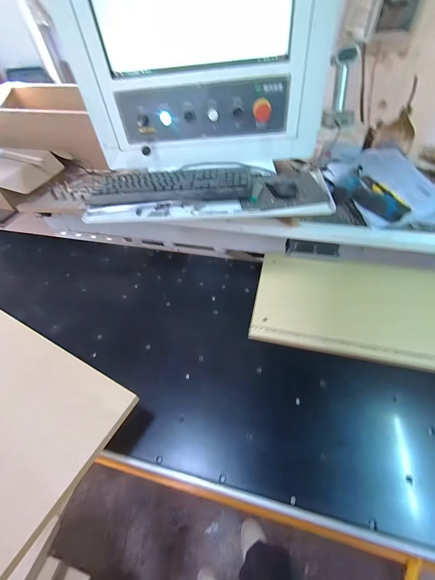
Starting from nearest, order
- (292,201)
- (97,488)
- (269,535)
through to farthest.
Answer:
(292,201)
(269,535)
(97,488)

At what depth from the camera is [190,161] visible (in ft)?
2.631

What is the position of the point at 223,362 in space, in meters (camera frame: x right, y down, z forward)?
(0.015, 0.175, 0.620)

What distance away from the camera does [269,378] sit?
1.933 feet

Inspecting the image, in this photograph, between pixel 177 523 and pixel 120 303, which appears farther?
pixel 177 523

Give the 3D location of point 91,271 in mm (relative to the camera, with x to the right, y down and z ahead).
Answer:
(-426, -61, 870)

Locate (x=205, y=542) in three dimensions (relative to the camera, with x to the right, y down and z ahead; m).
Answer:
(-0.050, 1.083, 1.105)

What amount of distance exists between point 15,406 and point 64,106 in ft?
5.145

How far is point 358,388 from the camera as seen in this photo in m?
0.563

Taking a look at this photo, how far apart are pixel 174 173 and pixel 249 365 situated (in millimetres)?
577

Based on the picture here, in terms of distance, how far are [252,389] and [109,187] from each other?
2.142 ft

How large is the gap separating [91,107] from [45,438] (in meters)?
0.798

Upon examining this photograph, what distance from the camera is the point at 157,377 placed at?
0.597 meters

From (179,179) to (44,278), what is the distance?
1.789 ft

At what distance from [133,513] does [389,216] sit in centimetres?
156.4

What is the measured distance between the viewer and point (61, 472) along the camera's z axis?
1.586ft

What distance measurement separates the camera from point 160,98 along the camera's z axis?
0.683m

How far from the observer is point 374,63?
1.902m

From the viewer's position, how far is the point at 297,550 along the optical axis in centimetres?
103.6

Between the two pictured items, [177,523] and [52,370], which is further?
[177,523]

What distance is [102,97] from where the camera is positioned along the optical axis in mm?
681

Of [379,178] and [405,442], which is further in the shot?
[379,178]

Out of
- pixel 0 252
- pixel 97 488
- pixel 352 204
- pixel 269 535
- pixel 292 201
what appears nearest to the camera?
pixel 292 201
